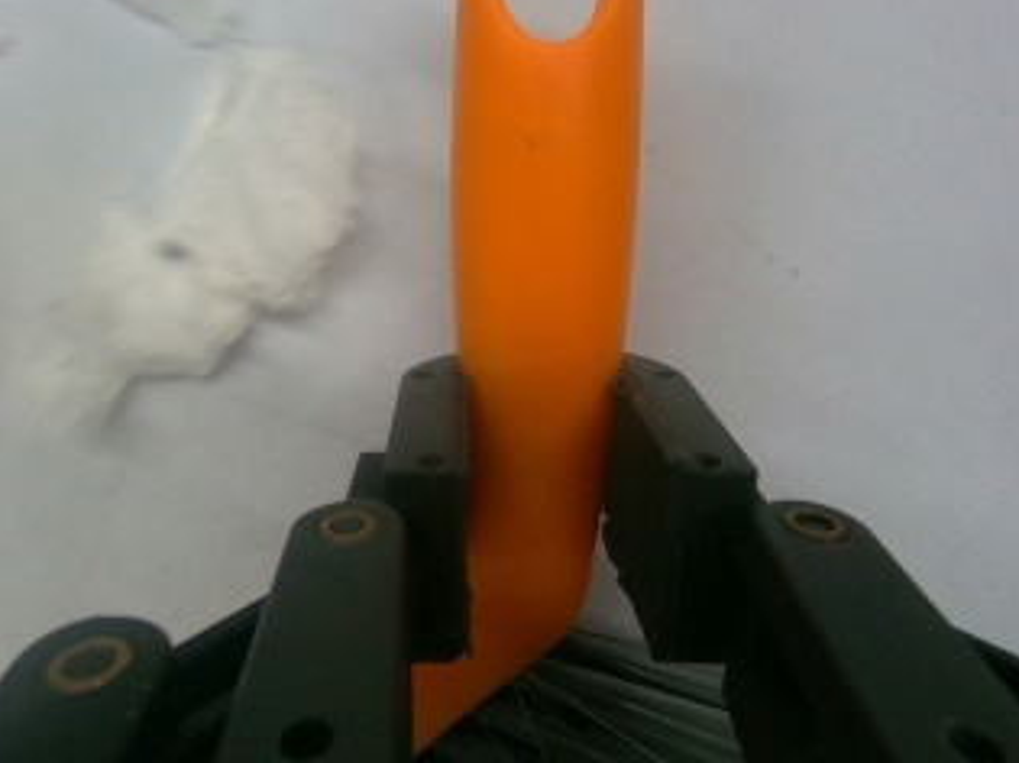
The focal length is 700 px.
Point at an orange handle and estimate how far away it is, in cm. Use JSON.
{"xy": [545, 130], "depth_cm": 8.2}
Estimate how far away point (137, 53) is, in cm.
15.1
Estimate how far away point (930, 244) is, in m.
0.127
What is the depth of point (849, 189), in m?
0.130
